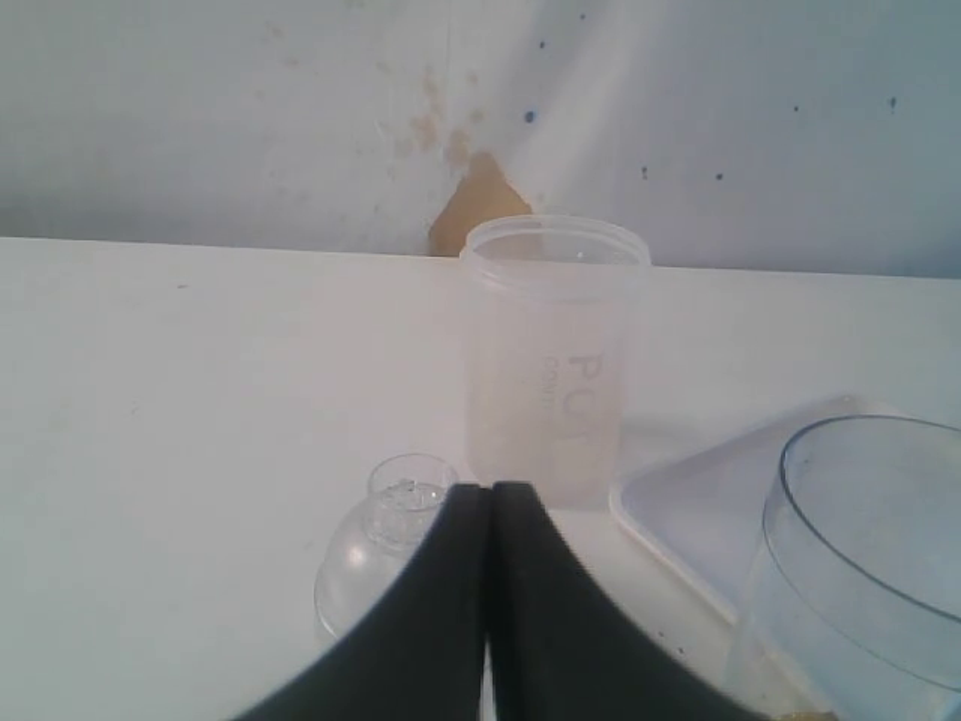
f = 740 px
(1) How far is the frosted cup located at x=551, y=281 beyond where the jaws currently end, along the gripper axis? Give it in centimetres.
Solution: 23.3 cm.
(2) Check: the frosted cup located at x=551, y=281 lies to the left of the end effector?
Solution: No.
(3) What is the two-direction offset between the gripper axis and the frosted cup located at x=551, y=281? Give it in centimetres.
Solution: 3.3 cm to the right and 3.0 cm down.
